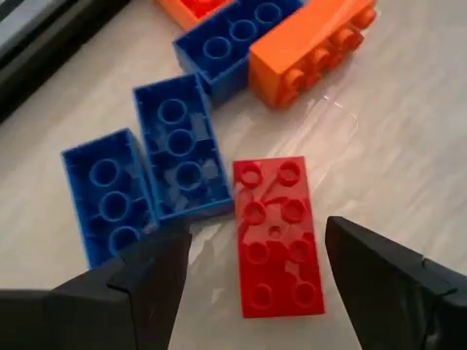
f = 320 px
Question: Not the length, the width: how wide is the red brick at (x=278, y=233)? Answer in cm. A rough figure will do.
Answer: 3 cm

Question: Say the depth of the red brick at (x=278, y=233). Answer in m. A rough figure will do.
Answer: 0.13 m

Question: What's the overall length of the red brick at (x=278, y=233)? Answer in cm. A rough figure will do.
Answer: 6 cm

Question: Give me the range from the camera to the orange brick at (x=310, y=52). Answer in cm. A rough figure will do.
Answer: 14 cm

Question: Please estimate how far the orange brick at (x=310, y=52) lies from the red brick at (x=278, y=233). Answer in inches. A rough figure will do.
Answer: 3 in

